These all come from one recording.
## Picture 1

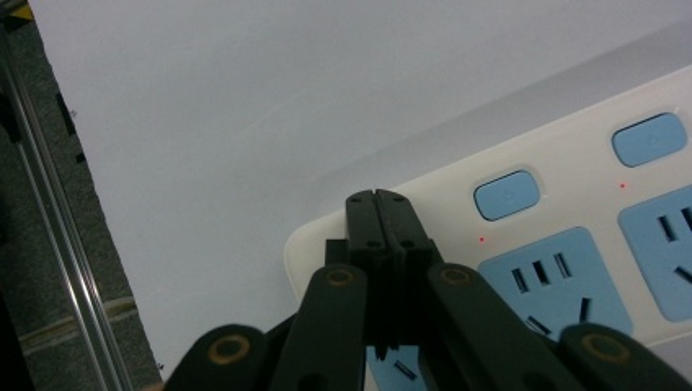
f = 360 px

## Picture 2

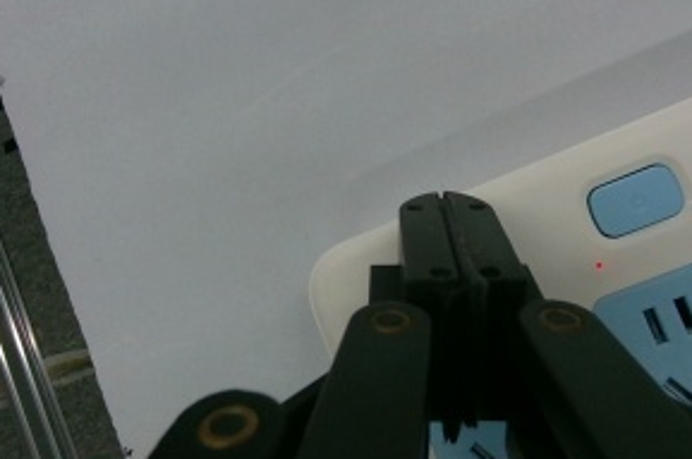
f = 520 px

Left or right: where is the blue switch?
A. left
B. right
B.
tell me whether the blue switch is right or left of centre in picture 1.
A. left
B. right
B.
